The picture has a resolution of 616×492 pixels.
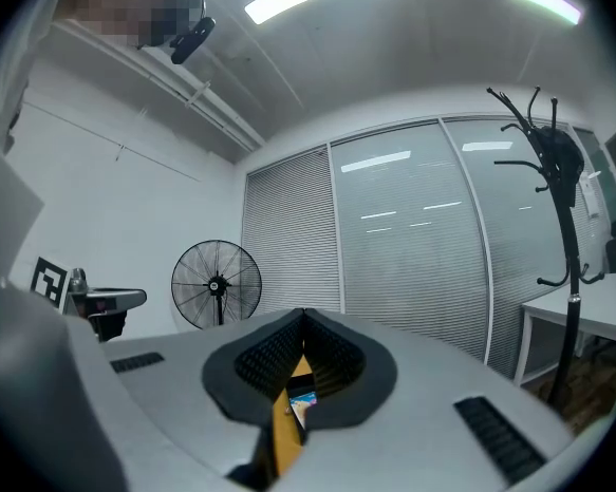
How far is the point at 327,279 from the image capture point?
4.133 feet

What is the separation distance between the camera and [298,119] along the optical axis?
1609 mm

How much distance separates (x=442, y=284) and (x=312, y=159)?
1545 millimetres

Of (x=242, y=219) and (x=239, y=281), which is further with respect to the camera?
(x=242, y=219)

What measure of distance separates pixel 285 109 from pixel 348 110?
0.91m

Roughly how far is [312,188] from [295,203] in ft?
0.70

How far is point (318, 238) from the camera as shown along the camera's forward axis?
133.2 cm

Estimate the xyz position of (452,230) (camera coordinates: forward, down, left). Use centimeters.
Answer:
(90.1, -9.2, -102.9)

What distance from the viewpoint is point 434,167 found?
3.210 feet

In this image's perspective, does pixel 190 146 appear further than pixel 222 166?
No

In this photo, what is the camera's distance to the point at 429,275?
0.95 metres

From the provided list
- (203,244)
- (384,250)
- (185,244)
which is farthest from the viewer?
(185,244)

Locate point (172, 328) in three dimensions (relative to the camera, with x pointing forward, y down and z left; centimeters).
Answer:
(110.5, 77.4, 121.5)

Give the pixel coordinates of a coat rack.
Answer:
(562, 212)

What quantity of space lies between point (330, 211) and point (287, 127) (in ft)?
4.26

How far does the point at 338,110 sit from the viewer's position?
1398 mm

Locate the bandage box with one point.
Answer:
[302, 399]

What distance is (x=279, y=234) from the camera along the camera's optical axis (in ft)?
4.94

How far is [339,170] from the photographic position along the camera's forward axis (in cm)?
132.0
